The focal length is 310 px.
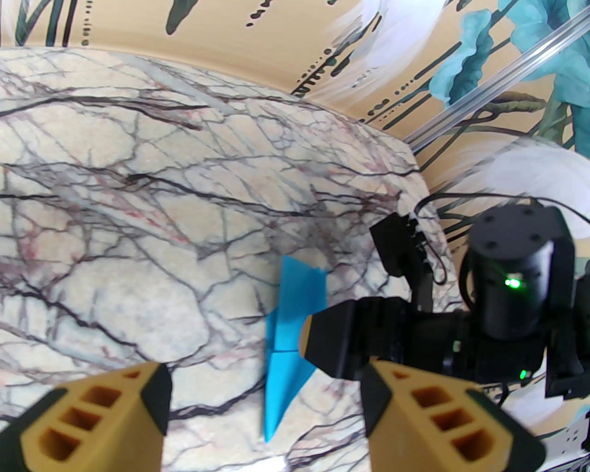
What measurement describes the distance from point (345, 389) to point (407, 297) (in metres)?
0.209

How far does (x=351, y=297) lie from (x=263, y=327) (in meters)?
0.142

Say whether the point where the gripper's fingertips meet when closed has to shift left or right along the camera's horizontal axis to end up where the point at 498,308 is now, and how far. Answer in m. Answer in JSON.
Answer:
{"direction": "right", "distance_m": 0.122}

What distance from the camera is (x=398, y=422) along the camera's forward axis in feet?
0.202

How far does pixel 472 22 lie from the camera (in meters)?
0.370

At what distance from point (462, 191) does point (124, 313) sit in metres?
0.762

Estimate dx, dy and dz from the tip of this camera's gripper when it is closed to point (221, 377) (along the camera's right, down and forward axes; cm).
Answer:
(-3.7, 9.1, 16.2)

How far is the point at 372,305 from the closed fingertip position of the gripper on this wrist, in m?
0.135

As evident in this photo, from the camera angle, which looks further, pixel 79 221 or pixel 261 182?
pixel 261 182

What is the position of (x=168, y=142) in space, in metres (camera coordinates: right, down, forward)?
(-0.111, -0.095, 0.324)

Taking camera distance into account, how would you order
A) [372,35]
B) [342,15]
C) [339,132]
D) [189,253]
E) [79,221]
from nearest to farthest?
[79,221], [189,253], [342,15], [372,35], [339,132]

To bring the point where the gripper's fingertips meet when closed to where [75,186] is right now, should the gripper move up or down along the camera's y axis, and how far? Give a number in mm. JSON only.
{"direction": "up", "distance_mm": 84}

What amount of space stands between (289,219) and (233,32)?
0.285 meters

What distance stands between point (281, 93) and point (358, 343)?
0.426 metres

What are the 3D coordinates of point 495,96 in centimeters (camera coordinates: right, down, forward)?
(57.7, -33.0, 54.6)

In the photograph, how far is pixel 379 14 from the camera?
37.3 cm

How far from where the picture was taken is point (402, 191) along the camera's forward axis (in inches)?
23.34

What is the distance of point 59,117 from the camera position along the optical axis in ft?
0.838

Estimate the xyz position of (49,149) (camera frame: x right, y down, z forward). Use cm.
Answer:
(-21.8, -7.8, 23.9)

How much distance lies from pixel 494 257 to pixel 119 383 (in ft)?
0.534

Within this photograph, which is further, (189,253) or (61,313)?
(189,253)

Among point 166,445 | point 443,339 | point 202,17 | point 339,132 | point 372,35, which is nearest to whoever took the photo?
point 443,339

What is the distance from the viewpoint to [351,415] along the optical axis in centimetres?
31.0

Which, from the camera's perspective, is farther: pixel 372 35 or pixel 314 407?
pixel 372 35

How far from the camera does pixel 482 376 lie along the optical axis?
0.436 ft

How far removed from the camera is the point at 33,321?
18.1 centimetres

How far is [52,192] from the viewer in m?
0.229
